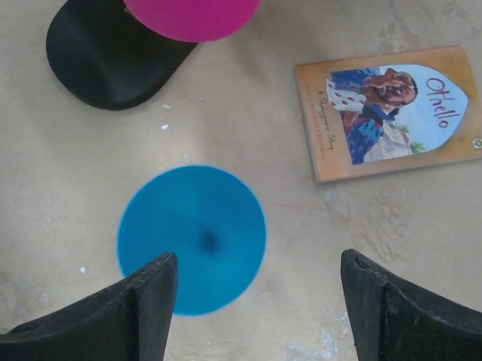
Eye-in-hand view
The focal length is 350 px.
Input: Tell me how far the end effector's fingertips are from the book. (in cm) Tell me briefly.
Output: Estimated at 29.9 centimeters.
